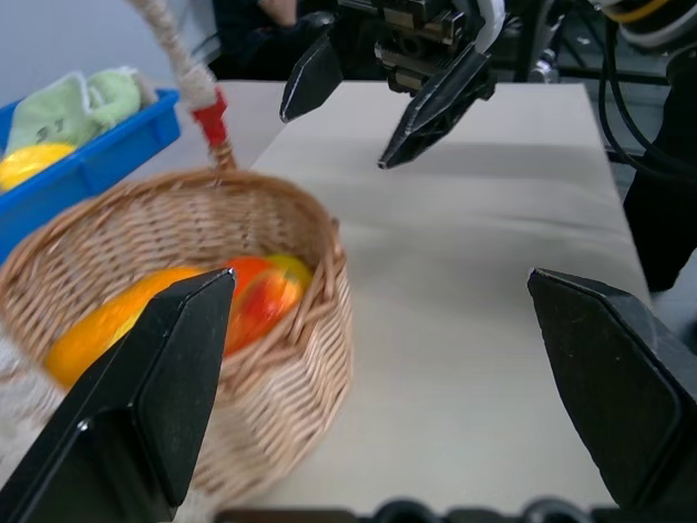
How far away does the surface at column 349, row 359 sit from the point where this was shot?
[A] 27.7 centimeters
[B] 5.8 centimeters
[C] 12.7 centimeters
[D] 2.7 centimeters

A

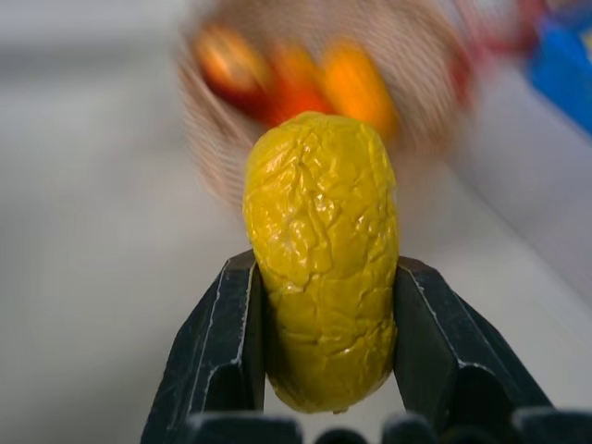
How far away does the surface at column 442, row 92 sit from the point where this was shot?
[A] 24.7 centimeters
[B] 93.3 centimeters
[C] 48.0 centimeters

A

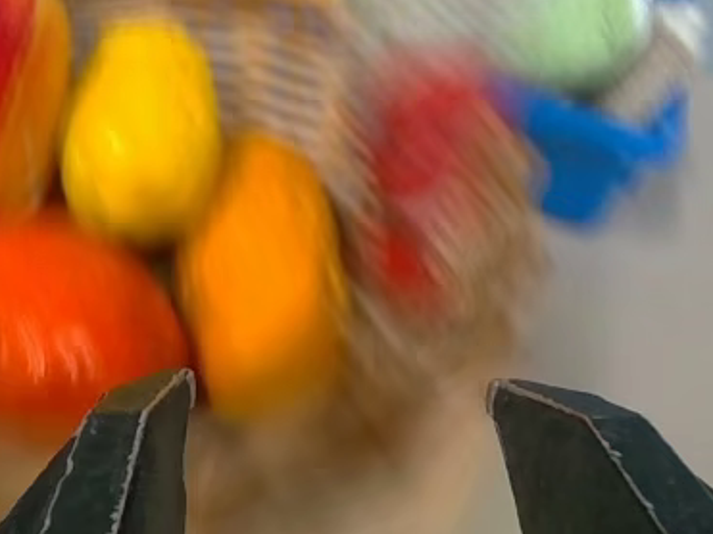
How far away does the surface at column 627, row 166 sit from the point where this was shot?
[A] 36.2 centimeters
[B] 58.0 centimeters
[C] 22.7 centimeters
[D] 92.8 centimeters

A

